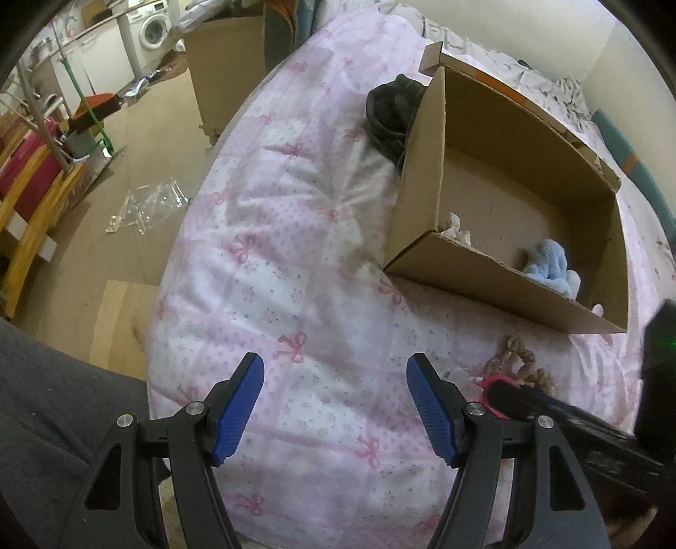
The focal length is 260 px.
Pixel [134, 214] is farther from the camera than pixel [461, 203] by 517 mm.
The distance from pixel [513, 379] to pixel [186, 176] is 1133 mm.
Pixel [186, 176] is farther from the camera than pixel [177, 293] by 661 mm.
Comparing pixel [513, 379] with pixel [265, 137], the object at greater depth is pixel [265, 137].
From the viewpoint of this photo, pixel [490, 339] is 202 mm away.
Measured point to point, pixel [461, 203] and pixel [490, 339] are 144 mm apart.
